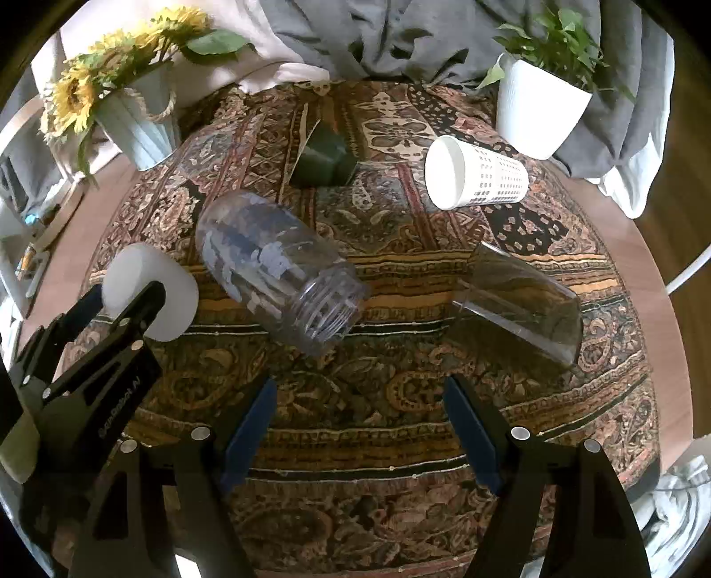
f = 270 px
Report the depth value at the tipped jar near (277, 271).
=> 138 millimetres
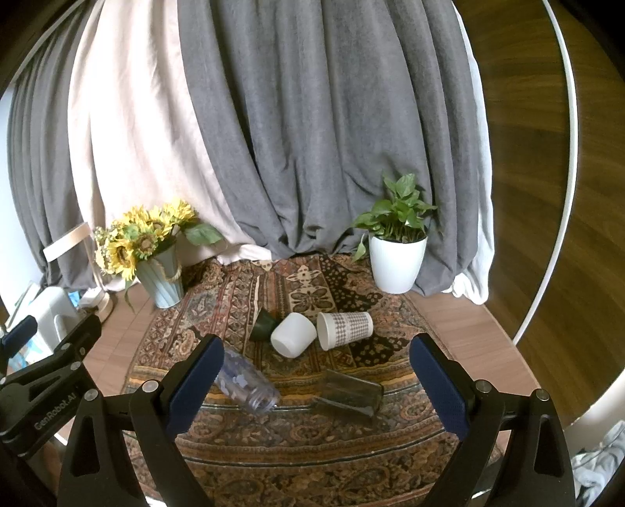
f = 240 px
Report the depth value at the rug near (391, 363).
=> 385 millimetres
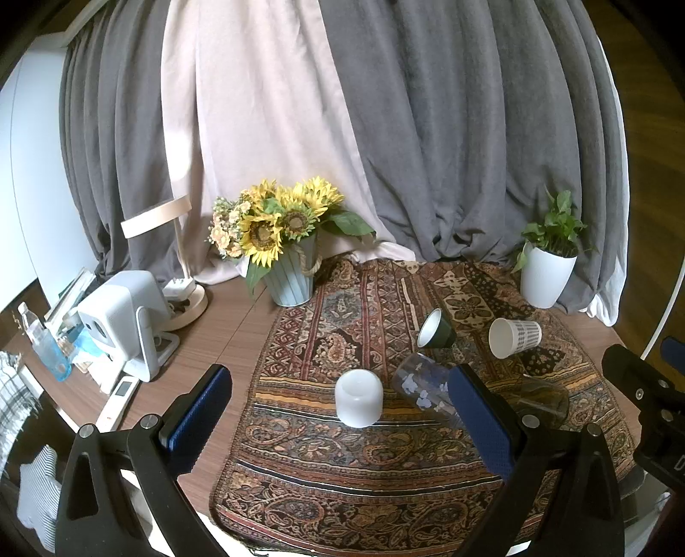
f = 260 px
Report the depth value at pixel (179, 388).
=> 396 millimetres
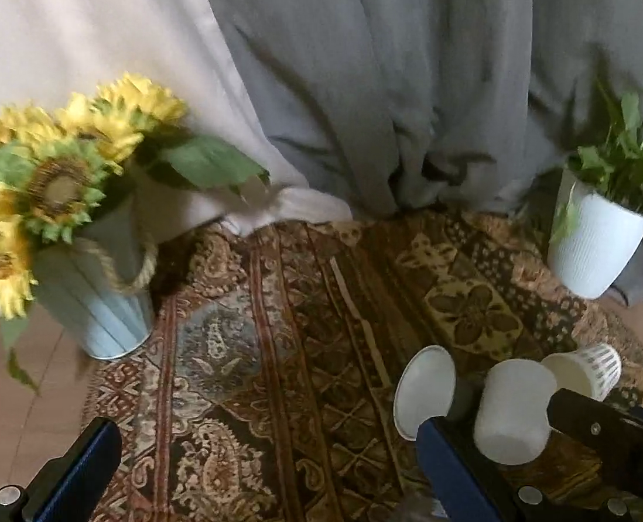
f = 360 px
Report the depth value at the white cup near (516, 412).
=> 221 millimetres
